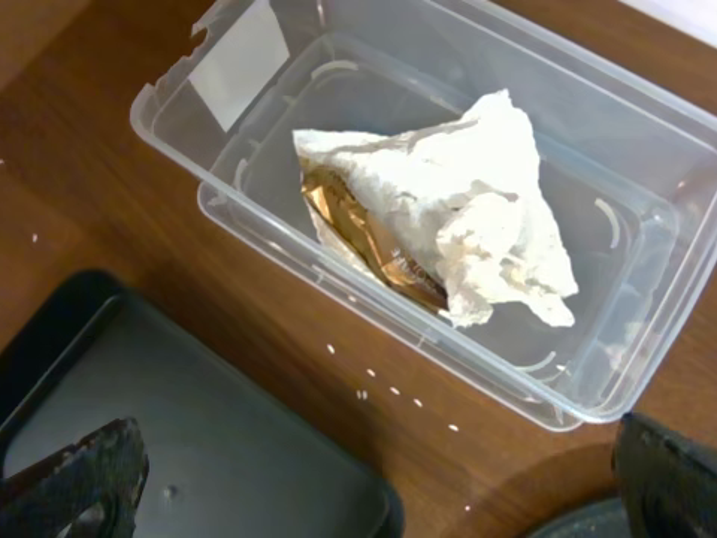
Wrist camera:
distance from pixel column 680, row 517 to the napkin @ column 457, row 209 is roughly 288 mm
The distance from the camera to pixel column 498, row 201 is 336 mm.
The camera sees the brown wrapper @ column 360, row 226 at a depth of 330 mm.
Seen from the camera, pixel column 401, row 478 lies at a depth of 318 mm.
